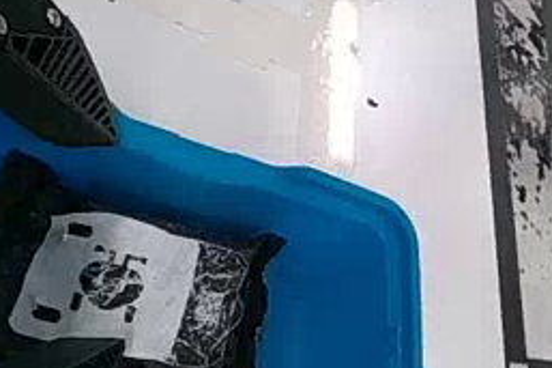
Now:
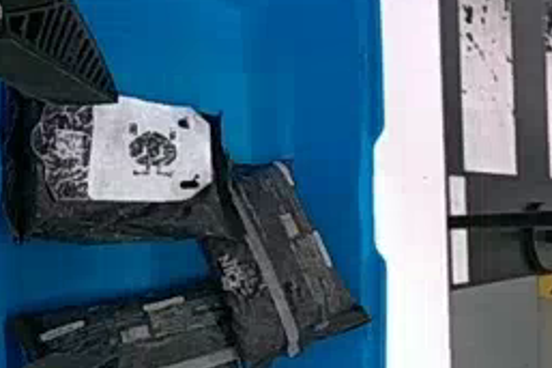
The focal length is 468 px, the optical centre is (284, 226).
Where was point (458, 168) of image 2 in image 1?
[519, 355]
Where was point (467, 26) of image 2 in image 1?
[521, 205]
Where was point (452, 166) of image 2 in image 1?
[512, 353]
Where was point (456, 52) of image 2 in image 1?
[511, 231]
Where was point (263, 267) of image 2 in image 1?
out of view
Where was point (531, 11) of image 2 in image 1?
out of view
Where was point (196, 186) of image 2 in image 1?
out of view
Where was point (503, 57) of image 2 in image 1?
out of view
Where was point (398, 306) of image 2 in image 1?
out of view
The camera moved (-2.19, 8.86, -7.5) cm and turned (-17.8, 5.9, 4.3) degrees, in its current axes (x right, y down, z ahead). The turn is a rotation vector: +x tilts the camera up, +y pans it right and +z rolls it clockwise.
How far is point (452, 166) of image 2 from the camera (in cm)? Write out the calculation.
Same point in image 1: (512, 353)
Lens distortion: small
Corrected for the turn = (512, 353) rotated by (17.8, -5.9, -4.3) degrees = (452, 188)
Disparity in y = 188 − 166 = 22 px
Pixels from centre = 188 − 226 = -38 px
Depth = (focal length × move down − pixels from centre × move ahead) ÷ disparity = (468 × 8.86 − (-38) × (-7.5)) ÷ 22 = (4146.48 − 285) ÷ 22 = 3861.48 ÷ 22 = 175.5 cm
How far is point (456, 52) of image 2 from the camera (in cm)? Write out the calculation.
Same point in image 1: (511, 231)
Lens distortion: small
Corrected for the turn = (511, 231) rotated by (17.8, -5.9, -4.3) degrees = (458, 69)
Disparity in y = 69 − 52 = 17 px
Pixels from centre = 69 − 226 = -157 px
Depth = (focal length × move down − pixels from centre × move ahead) ÷ disparity = (468 × 8.86 − (-157) × (-7.5)) ÷ 17 = (4146.48 − 1177.5) ÷ 17 = 2968.98 ÷ 17 = 174.6 cm
